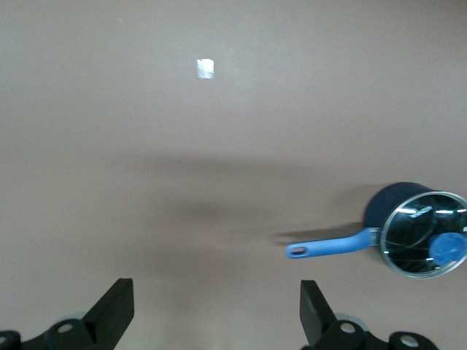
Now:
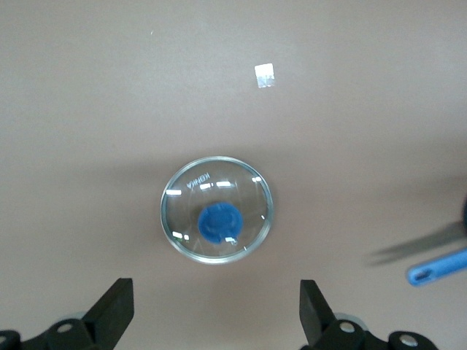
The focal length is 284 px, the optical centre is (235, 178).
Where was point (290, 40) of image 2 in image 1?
[229, 44]
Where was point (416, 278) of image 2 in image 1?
[292, 253]
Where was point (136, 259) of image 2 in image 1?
[85, 197]
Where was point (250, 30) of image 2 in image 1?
[198, 31]
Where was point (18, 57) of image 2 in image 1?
[17, 21]
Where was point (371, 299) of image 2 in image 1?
[274, 273]
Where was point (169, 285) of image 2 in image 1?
[108, 223]
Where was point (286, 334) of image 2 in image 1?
[198, 286]
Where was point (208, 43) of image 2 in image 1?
[163, 36]
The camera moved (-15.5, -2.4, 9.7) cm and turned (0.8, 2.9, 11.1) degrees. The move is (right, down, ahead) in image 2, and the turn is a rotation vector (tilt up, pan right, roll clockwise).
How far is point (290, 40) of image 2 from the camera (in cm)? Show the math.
Match in image 1: (229, 44)
Lens distortion: small
Without the rotation = (229, 44) rotated by (-0.8, -2.9, -11.1) degrees = (189, 53)
Parallax in x = 189 - 290 = -101 px
Pixels from centre = 189 - 235 = -46 px
Depth = (focal length · move right - pixels from centre · move ahead) / parallax = (284 · (-15.5) - (-46) · 9.7) / (-101) = (-4402 - (-446.2)) / (-101) = -3955.8 / (-101) = 39.2 cm
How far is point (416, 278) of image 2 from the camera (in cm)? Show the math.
Match in image 1: (292, 253)
Lens distortion: small
Without the rotation = (292, 253) rotated by (-0.8, -2.9, -11.1) degrees = (291, 246)
Parallax in x = 291 - 416 = -125 px
Pixels from centre = 291 - 235 = 56 px
Depth = (focal length · move right - pixels from centre · move ahead) / parallax = (284 · (-15.5) - 56 · 9.7) / (-125) = (-4402 - 543.2) / (-125) = -4945.2 / (-125) = 39.6 cm
